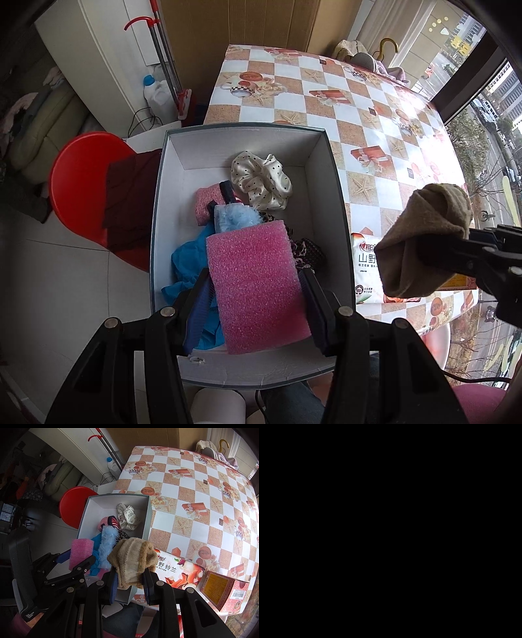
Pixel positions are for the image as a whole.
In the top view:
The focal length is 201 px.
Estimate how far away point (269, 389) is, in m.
0.346
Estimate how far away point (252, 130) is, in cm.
23.4
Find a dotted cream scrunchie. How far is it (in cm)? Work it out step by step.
Location: (261, 181)
Opposite edges: (237, 154), (286, 205)
Size in the image = sqrt((286 - 237)^2 + (205 - 154)^2) = 71 px
Real size: about 10.2 cm
Depth = focal length * real size / size in the image = 201 * 10.2 / 71 = 28.9 cm
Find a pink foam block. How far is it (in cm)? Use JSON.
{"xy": [256, 291], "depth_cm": 10.0}
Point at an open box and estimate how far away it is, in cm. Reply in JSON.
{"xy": [241, 137], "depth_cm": 24.4}
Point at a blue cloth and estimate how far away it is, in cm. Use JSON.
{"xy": [189, 261], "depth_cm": 22.1}
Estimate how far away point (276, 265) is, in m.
0.106
